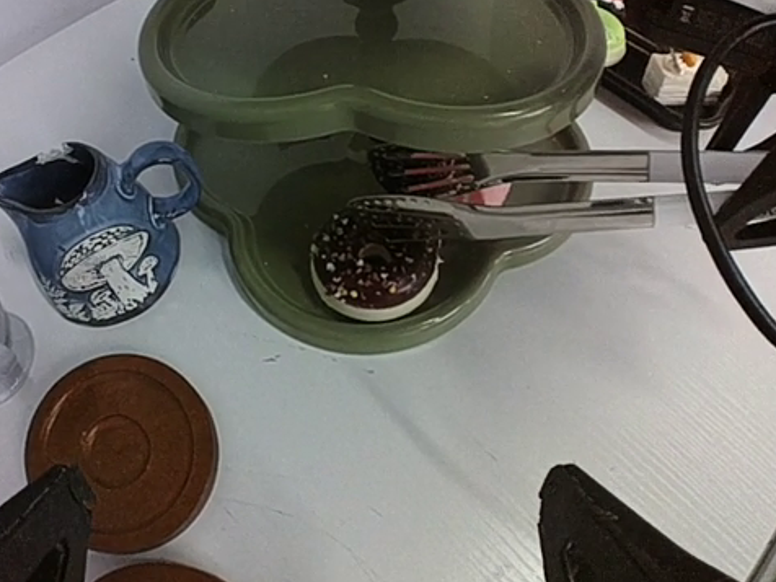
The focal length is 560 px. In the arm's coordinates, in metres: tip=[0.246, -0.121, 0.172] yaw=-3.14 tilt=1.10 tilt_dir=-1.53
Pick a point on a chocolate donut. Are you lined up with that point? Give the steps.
Chocolate donut: pixel (372, 276)
Where the gripper would land if lowered vertically: (348, 550)
Offset right in the image ≈ 0.017 m
Offset up in the image ≈ 0.134 m
Image right, in the arm's axes = (cos(yaw), sin(yaw)) = (cos(-3.14), sin(-3.14)) = (-1.000, -0.002)
Image up, in the arm's axes = (-sin(yaw), cos(yaw)) = (0.002, -1.000)
Move = offset right × image right + offset up × image up = 0.017 × (-1.000, -0.002) + 0.134 × (0.002, -1.000) = (-0.017, -0.134) m
Target = tip + move = (0.246, -0.121) + (-0.017, -0.134) = (0.229, -0.255) m
Distance to move = √((-0.017)² + (-0.134)²) = 0.135 m
Lined up (within 0.02 m)? 0.135 ≥ 0.02, so no
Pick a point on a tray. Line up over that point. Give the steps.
Tray: pixel (467, 43)
Where the gripper would land if lowered vertically: (348, 550)
Offset right in the image ≈ 0.063 m
Offset up in the image ≈ 0.187 m
Image right, in the arm's axes = (cos(yaw), sin(yaw)) = (cos(-3.14), sin(-3.14)) = (-1.000, -0.002)
Image up, in the arm's axes = (-sin(yaw), cos(yaw)) = (0.002, -1.000)
Move = offset right × image right + offset up × image up = 0.063 × (-1.000, -0.002) + 0.187 × (0.002, -1.000) = (-0.063, -0.187) m
Target = tip + move = (0.246, -0.121) + (-0.063, -0.187) = (0.183, -0.308) m
Distance to move = √((-0.063)² + (-0.187)²) = 0.197 m
Lined up already (within 0.02 m)? 0.197 ≥ 0.02, so no
